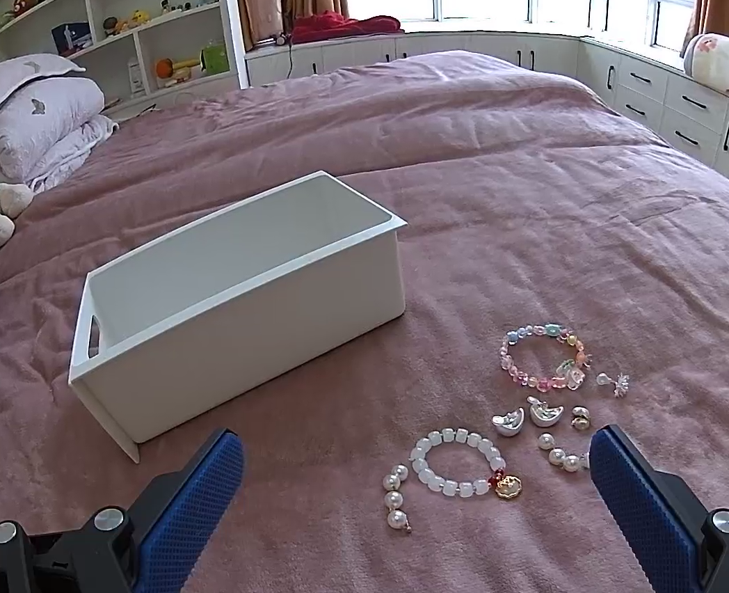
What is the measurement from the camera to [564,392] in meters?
0.310

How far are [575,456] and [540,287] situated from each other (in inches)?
7.60

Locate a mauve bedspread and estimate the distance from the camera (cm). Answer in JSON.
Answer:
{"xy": [547, 221], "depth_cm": 49.4}

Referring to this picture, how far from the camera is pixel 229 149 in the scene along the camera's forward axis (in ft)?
2.599

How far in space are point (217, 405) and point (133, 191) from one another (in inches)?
22.90

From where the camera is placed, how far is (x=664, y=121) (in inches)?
56.34

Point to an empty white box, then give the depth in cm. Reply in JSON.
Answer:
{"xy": [241, 312], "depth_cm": 30.7}

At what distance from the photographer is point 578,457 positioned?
0.256 meters

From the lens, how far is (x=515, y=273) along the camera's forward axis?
42.5 centimetres

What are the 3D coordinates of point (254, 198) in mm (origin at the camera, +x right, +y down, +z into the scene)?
(-119, -105, 443)

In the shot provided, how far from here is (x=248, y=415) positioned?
33.4 cm

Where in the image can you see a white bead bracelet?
(458, 463)

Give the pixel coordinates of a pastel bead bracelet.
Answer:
[542, 355]

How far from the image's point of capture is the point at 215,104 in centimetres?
129.1

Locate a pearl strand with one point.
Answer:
(394,497)

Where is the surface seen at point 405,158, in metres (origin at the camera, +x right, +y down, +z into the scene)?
(0.065, -0.229, 0.680)

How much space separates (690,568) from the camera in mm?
47

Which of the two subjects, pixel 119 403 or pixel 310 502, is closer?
pixel 310 502

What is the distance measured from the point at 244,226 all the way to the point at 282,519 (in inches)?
12.01

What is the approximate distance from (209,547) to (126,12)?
75.20 inches

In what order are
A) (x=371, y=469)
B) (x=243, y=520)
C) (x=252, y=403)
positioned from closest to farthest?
(x=243, y=520), (x=371, y=469), (x=252, y=403)

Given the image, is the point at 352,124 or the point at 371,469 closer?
the point at 371,469
